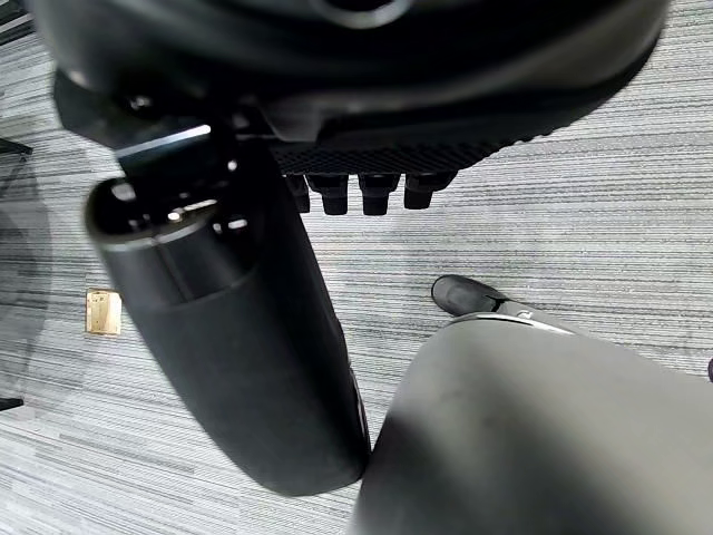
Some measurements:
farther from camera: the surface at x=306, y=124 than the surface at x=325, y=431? nope
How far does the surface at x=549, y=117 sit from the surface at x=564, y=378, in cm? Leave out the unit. 10.8
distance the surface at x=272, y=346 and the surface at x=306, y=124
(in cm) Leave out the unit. 4.2
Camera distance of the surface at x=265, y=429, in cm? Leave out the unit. 7.5
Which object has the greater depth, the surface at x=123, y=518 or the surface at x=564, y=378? surface at x=123, y=518
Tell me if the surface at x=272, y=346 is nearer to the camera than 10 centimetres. yep
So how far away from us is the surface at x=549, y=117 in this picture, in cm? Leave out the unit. 6.3
